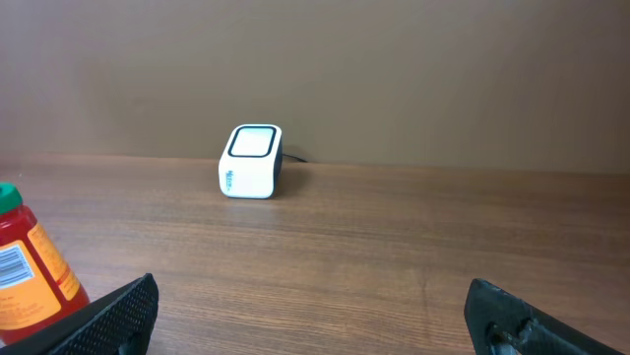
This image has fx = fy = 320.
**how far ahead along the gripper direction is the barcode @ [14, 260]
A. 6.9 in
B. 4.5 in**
B

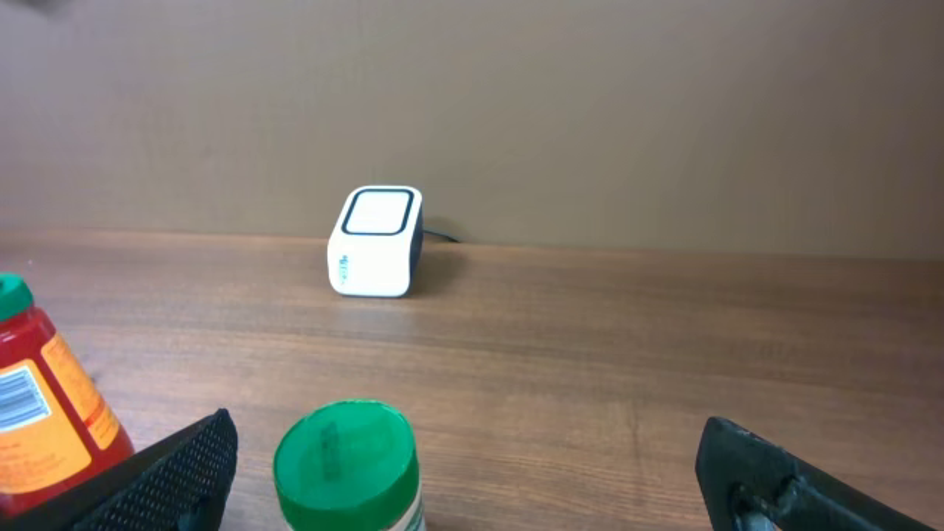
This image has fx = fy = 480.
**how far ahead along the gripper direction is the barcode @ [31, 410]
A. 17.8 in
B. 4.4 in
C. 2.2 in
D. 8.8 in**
B

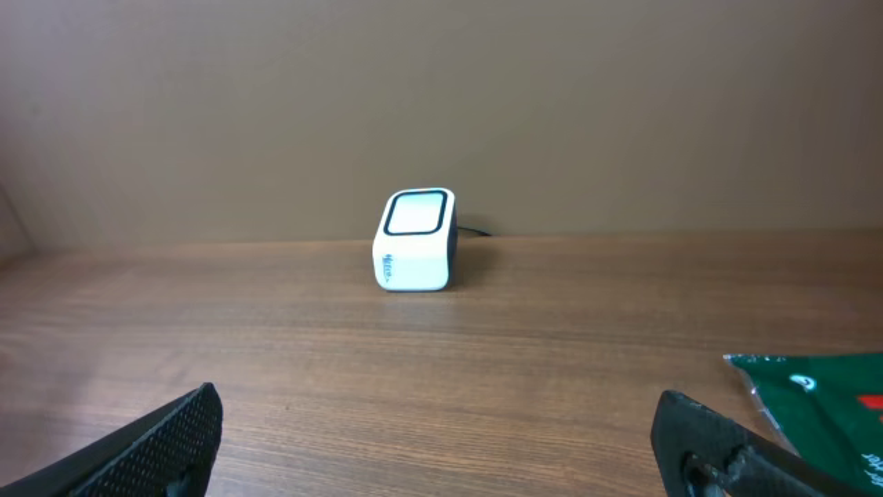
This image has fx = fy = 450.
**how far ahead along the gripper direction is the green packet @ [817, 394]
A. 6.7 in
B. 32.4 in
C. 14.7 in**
A

